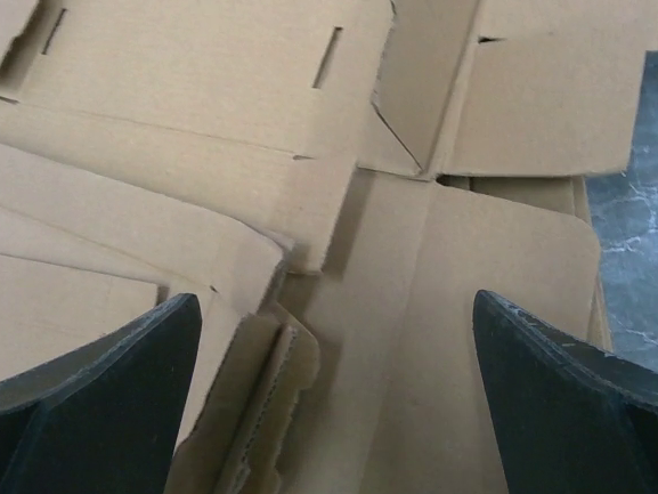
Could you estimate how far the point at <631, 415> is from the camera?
Close to 69 millimeters.
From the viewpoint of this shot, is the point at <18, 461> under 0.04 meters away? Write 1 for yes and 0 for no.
0
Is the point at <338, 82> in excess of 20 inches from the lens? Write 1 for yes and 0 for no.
0
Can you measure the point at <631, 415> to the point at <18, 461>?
Estimated: 85 millimeters.
